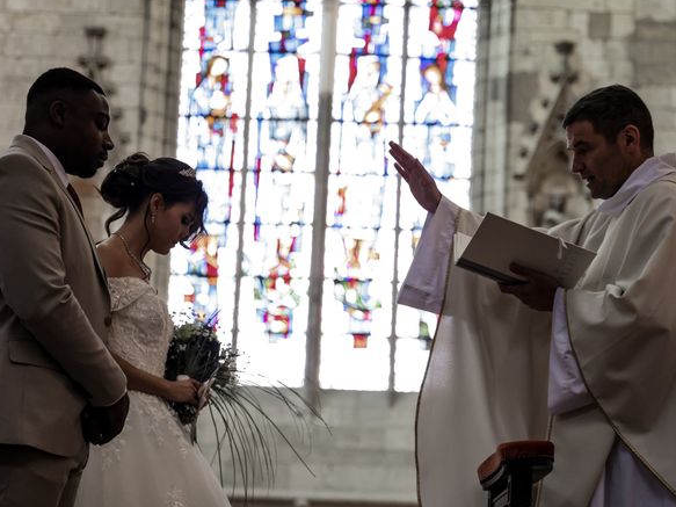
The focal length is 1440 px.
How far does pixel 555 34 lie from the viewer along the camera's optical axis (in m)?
10.5

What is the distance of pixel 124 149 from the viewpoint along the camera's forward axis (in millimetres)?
10195

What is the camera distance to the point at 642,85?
10.4 m

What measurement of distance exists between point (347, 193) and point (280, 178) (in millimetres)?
519

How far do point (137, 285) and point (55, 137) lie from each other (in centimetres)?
106

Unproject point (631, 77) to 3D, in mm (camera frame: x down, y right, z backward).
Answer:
(-1270, 2114, -10398)

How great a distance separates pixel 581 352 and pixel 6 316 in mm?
1833

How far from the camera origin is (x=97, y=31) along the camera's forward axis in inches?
410

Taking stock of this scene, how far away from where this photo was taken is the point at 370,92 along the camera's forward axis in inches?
432

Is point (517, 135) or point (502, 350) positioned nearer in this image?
point (502, 350)

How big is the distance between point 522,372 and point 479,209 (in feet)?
18.3

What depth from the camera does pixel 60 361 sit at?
3.33m

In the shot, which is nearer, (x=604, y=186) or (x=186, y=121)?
(x=604, y=186)

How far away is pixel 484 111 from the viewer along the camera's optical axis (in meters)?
10.6

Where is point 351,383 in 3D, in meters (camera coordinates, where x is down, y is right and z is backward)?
(0.94, 0.10, -10.44)

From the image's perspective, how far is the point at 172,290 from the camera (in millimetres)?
10506

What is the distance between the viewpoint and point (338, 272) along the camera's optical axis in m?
10.6

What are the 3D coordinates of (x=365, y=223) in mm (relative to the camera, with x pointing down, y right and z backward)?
(-224, 207, -10728)

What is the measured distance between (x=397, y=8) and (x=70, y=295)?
8117 millimetres

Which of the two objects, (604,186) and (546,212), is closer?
(604,186)

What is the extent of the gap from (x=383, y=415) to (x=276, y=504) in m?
1.05
